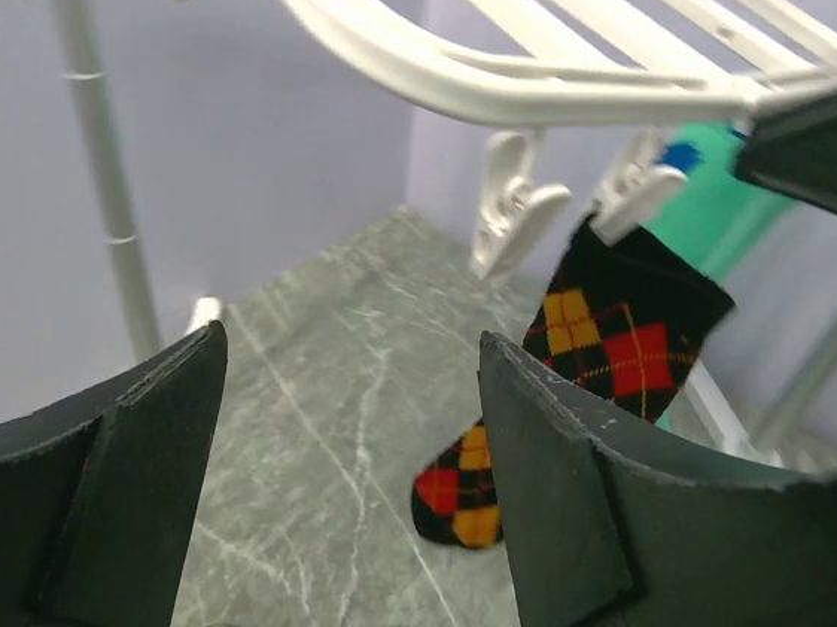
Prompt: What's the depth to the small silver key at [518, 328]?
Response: No small silver key visible.

Prompt: Where in the image can you see the sock?
Response: [618, 344]

Prompt: Give a pixel on a clip, and its distance along the optical axis in centimetres.
Response: [517, 216], 19 cm

